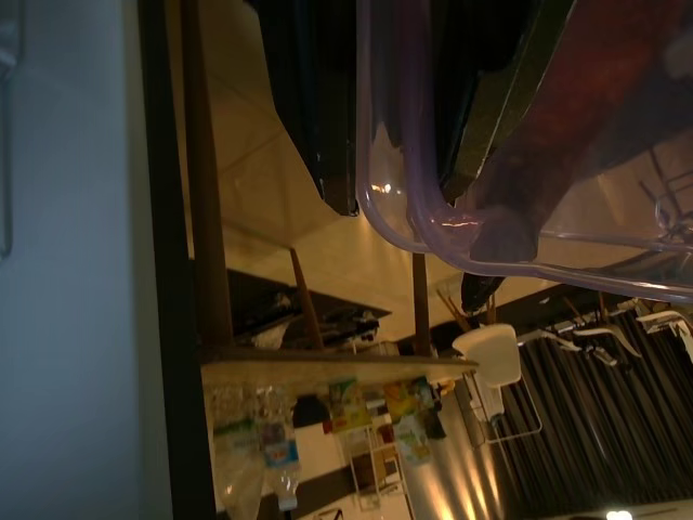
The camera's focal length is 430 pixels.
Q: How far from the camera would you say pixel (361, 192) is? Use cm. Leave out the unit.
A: 8.4
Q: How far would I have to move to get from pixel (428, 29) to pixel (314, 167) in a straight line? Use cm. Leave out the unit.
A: 3.2
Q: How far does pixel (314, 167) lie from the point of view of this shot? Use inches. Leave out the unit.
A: 3.2
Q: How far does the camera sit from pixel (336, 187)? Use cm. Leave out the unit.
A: 8.5
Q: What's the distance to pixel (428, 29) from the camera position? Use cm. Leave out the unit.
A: 7.3
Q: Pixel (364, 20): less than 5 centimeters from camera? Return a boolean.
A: False
